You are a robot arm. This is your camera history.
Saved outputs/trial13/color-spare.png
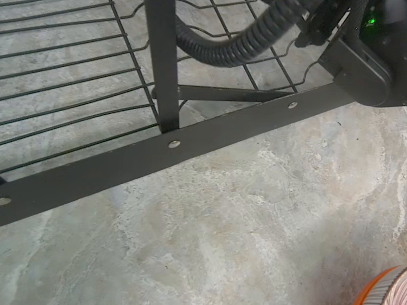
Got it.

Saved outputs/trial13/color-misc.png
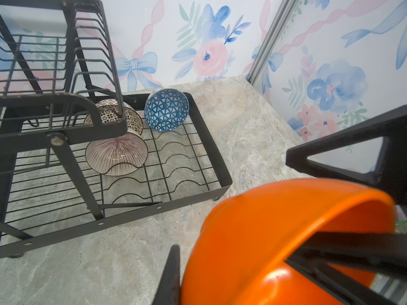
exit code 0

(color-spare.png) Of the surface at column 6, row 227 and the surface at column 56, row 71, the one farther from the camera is the surface at column 56, row 71.
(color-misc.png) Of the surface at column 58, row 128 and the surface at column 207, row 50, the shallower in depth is the surface at column 58, row 128.
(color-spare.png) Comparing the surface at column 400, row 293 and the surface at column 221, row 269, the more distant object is the surface at column 221, row 269.
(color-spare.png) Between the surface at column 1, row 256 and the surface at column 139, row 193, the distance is 9 cm.
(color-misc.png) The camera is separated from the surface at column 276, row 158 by 53 cm.
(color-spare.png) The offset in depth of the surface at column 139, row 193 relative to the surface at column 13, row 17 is -6 cm.
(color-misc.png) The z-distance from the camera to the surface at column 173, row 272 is 7 cm.
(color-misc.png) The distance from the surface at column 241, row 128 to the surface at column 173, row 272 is 53 cm.
